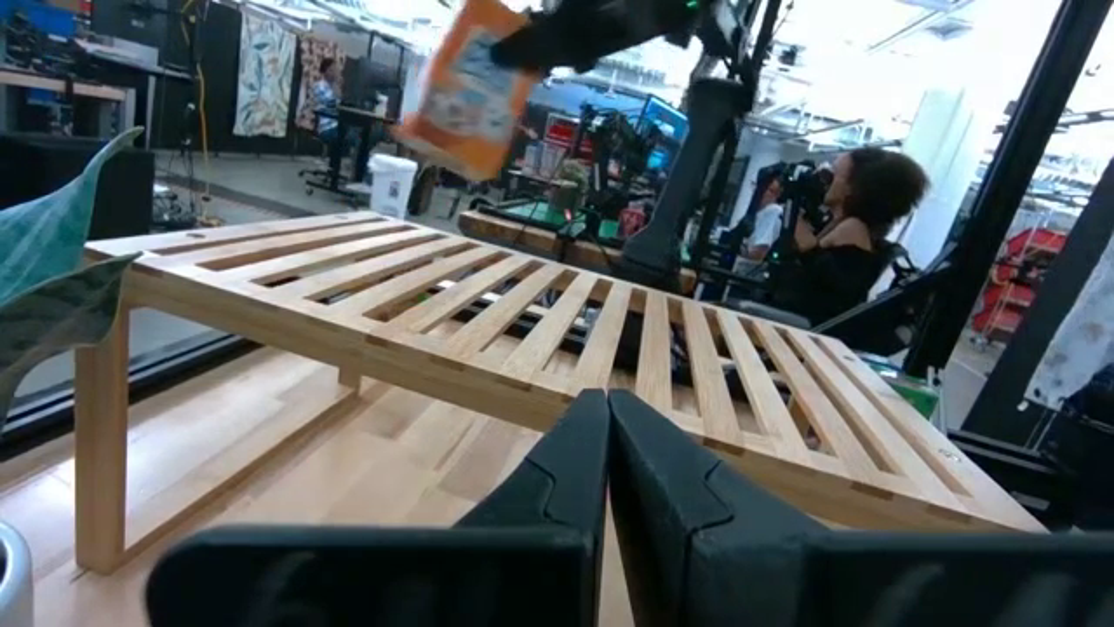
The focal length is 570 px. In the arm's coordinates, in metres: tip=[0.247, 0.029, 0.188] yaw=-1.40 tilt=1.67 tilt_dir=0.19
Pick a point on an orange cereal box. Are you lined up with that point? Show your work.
Orange cereal box: pixel (458, 129)
Spot straight below the gripper: (569, 574)
Error right in the image ≈ -0.099 m
Error up in the image ≈ 0.316 m
Image right, in the arm's axes = (cos(yaw), sin(yaw)) = (cos(-1.40), sin(-1.40)) = (0.170, -0.985)
Image up, in the arm's axes = (-sin(yaw), cos(yaw)) = (0.985, 0.170)
Move = error right · image right + error up · image up = -0.099 · (0.170, -0.985) + 0.316 · (0.985, 0.170) = (0.294, 0.151) m
Target = tip + move = (0.247, 0.029) + (0.294, 0.151) = (0.541, 0.180) m
Distance to move = √(0.294² + 0.151²) = 0.331 m
Lined up (within 0.02 m)? 0.331 ≥ 0.02, so no
